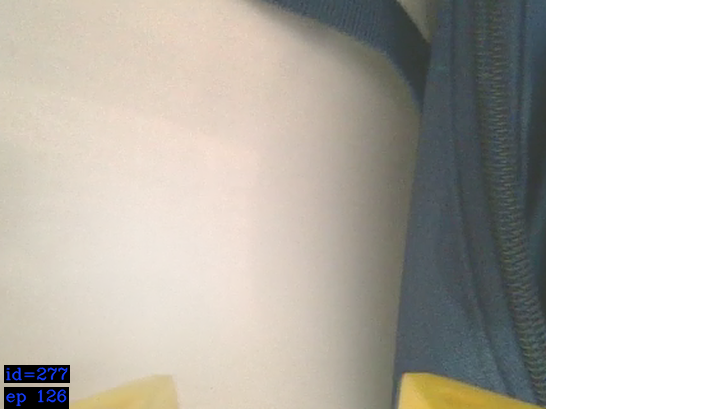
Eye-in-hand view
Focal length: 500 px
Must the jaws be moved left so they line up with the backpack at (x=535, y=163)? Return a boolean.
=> false
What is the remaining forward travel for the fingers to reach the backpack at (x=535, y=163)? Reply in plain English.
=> The backpack at (x=535, y=163): 0.067m.
